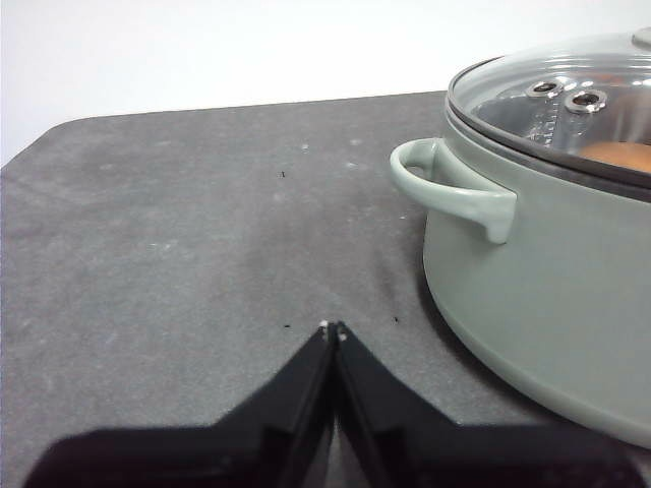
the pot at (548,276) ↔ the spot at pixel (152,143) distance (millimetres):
545
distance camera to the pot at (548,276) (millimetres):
193
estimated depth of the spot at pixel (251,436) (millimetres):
56
